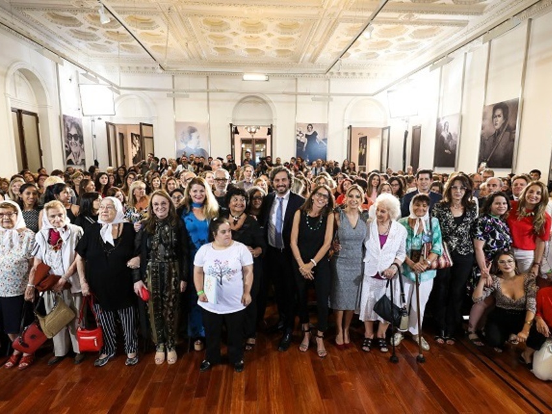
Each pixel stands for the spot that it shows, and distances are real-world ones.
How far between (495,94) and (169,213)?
30.6 ft

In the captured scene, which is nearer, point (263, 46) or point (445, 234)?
point (445, 234)

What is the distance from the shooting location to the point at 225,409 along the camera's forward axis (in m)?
2.61

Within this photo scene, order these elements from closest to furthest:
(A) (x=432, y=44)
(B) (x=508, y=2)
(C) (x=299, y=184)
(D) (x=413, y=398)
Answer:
(D) (x=413, y=398)
(C) (x=299, y=184)
(B) (x=508, y=2)
(A) (x=432, y=44)

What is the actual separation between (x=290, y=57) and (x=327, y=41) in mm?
2543

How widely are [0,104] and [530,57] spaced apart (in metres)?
13.0

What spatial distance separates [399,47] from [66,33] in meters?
11.5

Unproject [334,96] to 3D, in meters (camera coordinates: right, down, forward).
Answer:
(2.70, -5.10, 14.46)

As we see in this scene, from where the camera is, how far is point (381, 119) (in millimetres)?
15067

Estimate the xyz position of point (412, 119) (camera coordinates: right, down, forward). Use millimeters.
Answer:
(5860, -3728, 13300)

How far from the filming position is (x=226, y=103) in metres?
14.4

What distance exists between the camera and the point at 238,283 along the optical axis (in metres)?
2.93

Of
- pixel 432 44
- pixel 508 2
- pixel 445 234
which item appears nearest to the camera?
pixel 445 234

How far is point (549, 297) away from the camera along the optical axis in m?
3.03

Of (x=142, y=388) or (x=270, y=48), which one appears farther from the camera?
(x=270, y=48)

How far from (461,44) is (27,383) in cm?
1029

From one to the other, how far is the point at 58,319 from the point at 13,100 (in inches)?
352

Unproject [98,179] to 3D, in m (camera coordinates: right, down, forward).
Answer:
(-3.03, -0.47, 5.50)

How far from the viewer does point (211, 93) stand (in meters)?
14.2

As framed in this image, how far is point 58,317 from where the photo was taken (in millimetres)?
3013

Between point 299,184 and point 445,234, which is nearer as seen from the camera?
point 445,234

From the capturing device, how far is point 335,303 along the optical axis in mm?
3369

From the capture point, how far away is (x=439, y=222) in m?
3.39
